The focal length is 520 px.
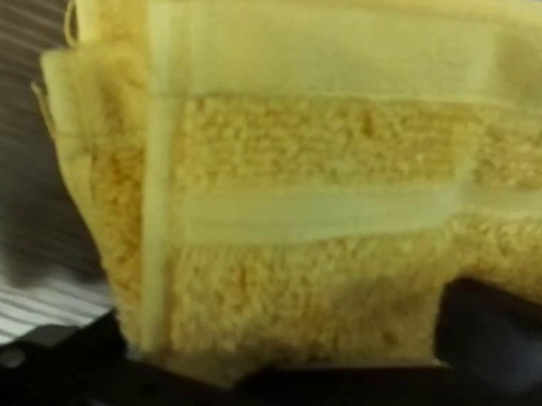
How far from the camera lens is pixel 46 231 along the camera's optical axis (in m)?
0.129

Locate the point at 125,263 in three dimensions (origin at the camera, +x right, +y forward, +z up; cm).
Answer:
(-3.4, 11.7, -1.4)

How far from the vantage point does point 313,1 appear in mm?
115

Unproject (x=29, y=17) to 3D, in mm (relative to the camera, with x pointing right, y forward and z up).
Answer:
(-54, 109, 41)

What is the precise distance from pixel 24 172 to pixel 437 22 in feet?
0.341

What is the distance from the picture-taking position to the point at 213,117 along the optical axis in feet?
0.370

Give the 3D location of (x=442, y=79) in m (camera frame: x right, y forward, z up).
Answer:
(0.040, 0.126, 0.029)

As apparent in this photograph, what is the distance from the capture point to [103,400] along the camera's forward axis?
0.265 feet

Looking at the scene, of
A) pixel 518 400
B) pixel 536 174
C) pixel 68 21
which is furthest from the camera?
pixel 536 174

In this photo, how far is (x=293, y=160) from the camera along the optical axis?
12.1cm

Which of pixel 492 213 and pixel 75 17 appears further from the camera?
pixel 492 213

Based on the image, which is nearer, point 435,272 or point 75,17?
point 75,17

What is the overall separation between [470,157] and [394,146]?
0.020 metres

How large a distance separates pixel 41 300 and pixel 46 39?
0.228 ft

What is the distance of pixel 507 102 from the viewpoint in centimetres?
13.0

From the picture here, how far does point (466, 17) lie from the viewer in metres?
0.123

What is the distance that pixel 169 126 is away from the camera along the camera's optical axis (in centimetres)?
11.1

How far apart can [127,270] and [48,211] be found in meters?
0.029

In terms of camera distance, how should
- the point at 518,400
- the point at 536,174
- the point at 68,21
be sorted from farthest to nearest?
the point at 536,174
the point at 68,21
the point at 518,400

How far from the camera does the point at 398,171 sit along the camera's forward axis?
0.420 feet

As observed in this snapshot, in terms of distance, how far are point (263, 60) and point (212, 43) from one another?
12 mm

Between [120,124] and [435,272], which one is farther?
[435,272]

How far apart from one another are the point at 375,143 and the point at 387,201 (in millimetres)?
15
